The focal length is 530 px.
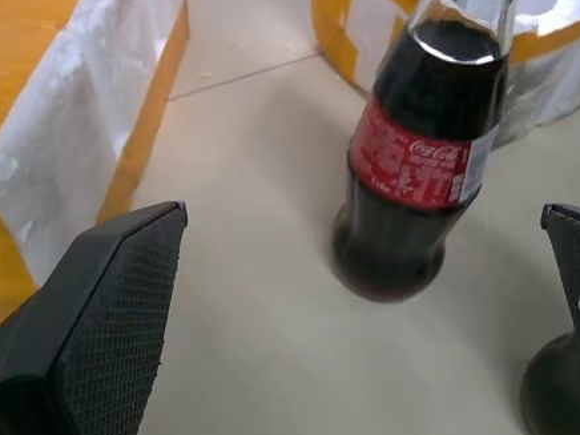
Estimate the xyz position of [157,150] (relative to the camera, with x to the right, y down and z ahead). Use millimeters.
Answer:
(-75, -38, 300)

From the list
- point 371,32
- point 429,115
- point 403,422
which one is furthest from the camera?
point 371,32

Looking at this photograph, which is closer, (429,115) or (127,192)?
(429,115)

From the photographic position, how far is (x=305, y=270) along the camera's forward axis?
0.850ft

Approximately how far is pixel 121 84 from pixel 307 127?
117 mm

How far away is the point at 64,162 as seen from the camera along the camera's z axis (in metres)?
0.197

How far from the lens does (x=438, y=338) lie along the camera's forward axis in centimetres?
24.2

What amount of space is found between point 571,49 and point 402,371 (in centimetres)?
19.6

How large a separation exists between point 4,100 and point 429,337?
197 mm

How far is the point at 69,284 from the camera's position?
0.230 feet

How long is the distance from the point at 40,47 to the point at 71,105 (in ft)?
0.083

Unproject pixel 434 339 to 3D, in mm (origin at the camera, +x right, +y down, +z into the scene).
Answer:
(66, 56, 241)

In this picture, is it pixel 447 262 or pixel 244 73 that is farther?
pixel 244 73

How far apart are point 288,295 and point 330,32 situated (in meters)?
0.192

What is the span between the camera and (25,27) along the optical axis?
20.0cm

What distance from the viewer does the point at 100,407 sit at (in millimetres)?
68

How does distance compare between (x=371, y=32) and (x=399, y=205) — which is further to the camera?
(x=371, y=32)

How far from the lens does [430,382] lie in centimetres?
22.9

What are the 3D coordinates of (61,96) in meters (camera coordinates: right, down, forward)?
(-0.081, -0.043, 0.186)

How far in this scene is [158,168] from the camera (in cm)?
29.2

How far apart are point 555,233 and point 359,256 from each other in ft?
0.473

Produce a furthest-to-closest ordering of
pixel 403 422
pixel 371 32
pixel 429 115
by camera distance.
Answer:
pixel 371 32 → pixel 403 422 → pixel 429 115

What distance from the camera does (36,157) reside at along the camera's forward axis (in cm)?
18.2
